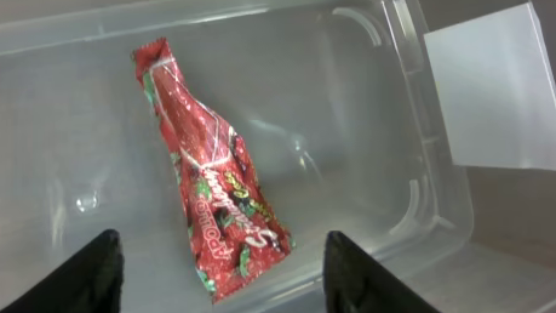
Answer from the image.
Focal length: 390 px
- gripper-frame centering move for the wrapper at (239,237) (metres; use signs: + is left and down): (-0.008, 0.075)
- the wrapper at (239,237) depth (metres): 0.201
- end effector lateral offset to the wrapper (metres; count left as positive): -0.008
